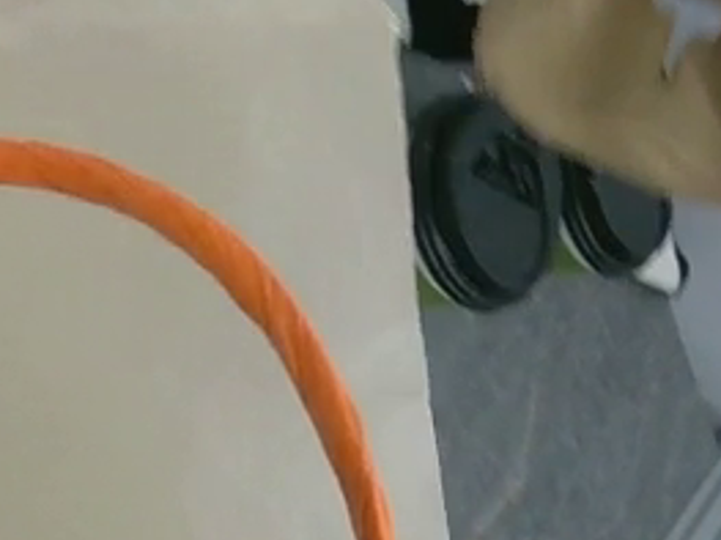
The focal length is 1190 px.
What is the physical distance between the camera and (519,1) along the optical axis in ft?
0.989

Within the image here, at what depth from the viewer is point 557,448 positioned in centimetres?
70.2

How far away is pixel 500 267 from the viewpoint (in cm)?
47.8

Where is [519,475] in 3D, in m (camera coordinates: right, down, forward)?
(0.091, 0.118, 0.667)

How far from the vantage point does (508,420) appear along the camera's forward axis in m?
0.670

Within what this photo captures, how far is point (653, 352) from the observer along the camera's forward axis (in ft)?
2.675

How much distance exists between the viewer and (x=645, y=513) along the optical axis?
771 mm

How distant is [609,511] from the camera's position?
73.5 cm

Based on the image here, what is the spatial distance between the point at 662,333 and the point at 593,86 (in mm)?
540

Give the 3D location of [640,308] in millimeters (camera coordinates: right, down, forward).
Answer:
(192, 27, 811)

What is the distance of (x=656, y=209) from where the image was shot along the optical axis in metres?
0.589

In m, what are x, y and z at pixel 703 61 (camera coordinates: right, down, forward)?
(0.091, -0.054, 0.318)

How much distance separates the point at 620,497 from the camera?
2.460 ft
